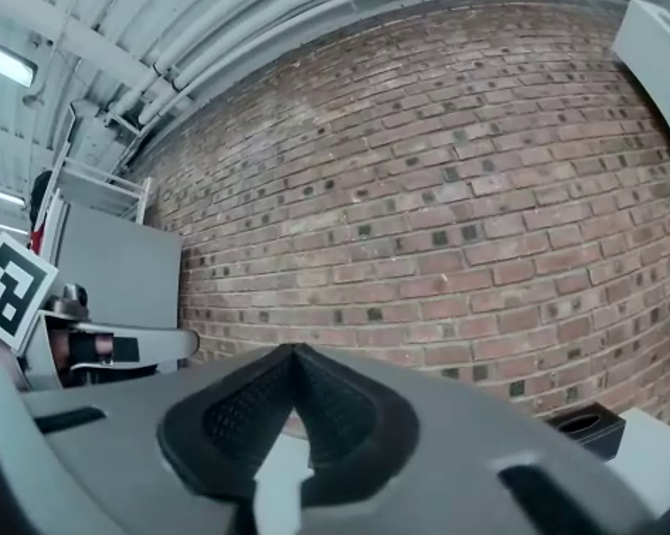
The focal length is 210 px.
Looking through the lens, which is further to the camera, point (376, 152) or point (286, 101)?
point (286, 101)

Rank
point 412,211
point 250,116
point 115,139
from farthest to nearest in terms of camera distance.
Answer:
point 115,139 > point 250,116 > point 412,211

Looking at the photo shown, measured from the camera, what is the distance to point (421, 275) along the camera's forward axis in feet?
1.826

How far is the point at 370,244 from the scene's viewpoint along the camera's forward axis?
1.996 feet

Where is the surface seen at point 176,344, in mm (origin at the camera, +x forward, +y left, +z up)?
(142, 126, -68)

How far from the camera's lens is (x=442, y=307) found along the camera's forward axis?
532 millimetres

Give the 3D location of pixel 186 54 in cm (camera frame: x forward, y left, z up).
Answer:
(67.9, 81.5, 123.9)

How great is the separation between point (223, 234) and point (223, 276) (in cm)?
18.3

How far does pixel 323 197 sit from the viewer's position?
0.670 m

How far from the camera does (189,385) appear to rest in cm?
6.0

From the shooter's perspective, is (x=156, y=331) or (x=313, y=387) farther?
(x=156, y=331)

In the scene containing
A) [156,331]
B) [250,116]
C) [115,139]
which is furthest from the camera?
[115,139]

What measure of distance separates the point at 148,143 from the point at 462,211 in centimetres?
244.0

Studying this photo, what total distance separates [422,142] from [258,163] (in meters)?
0.632

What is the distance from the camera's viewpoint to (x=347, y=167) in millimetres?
653

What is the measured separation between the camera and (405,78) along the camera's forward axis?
0.607 m

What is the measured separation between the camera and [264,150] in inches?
30.87

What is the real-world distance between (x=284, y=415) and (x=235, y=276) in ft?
2.438

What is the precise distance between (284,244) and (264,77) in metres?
1.014

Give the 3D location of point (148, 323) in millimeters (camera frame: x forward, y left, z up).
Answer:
(634, 708, -244)

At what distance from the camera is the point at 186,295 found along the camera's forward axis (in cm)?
84.8

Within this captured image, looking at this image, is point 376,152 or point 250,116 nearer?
point 376,152

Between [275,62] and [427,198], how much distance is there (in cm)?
115.8
